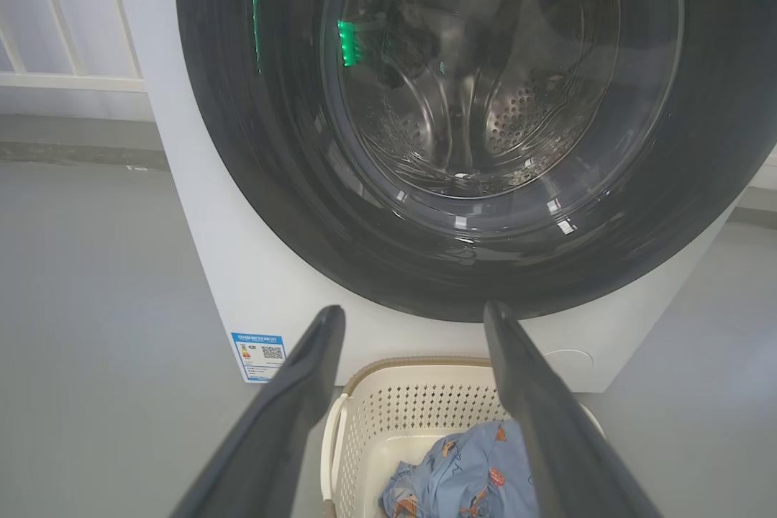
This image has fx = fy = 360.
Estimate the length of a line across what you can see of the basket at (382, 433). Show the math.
Real span ~ 23.4 cm
Edge pixels: (320, 482), (481, 359)
Span in pixels = sqrt((481 - 320)**2 + (482 - 359)**2) = 203 px
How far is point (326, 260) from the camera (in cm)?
35.8
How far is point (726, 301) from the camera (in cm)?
84.2
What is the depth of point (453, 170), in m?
0.39
